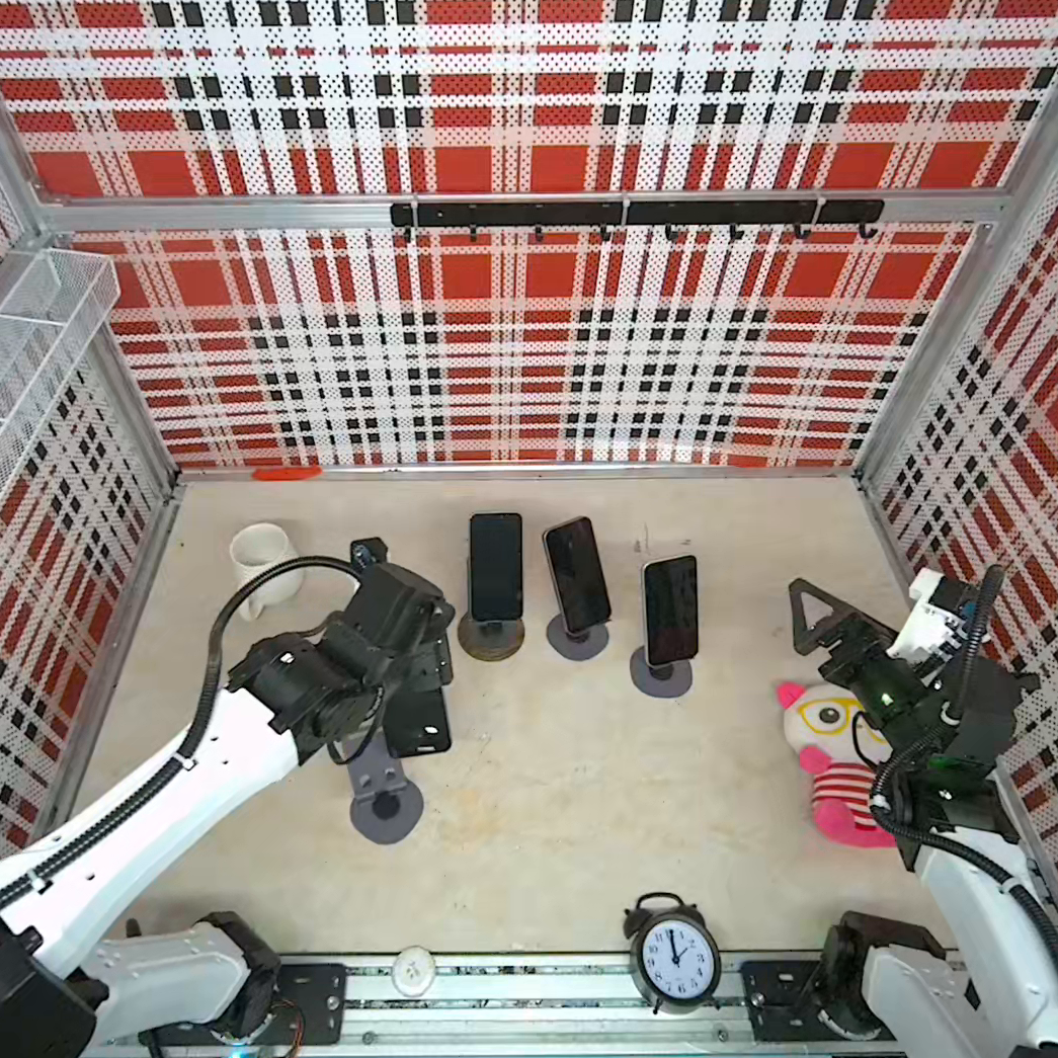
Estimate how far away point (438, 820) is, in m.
0.875
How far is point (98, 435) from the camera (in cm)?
108.6
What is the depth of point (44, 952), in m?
0.394
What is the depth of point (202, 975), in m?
0.588
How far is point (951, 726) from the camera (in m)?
0.580
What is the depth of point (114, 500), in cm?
113.4
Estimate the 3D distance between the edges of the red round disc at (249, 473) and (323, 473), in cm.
12.5
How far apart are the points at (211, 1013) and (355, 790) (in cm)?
25.4
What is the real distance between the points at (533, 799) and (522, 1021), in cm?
22.9
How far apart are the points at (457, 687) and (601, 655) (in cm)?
20.3
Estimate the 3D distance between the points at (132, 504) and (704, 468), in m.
0.953
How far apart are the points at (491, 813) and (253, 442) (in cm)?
72.9
